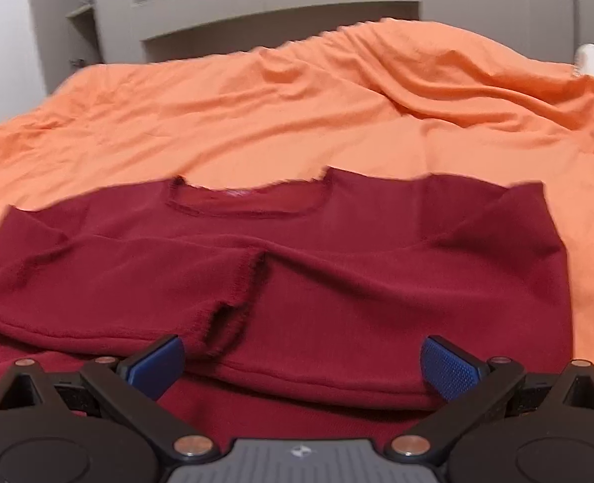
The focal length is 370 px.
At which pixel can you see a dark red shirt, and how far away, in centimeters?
(279,262), 22.9 centimeters

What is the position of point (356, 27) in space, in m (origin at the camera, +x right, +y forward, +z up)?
(0.122, 0.673, 0.448)

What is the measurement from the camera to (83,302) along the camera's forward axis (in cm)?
21.8

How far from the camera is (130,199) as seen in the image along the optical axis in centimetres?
36.3

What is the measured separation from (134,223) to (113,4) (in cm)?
186.0

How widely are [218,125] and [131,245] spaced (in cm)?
36.7

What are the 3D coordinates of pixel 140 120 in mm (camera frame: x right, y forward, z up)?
(-361, 769, 280)

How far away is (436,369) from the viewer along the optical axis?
11.4 cm

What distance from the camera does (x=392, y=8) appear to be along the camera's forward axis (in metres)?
1.329

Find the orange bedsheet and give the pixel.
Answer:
[299,113]

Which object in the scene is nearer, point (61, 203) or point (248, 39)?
point (61, 203)

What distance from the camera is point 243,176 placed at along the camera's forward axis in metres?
0.398

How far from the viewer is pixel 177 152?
0.508 metres

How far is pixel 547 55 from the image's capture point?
1.181m

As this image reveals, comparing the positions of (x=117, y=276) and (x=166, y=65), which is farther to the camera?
(x=166, y=65)

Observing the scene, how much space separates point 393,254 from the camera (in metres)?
0.231

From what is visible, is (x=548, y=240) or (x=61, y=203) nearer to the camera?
(x=548, y=240)

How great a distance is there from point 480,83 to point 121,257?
1.887ft

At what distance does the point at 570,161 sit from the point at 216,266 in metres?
0.372
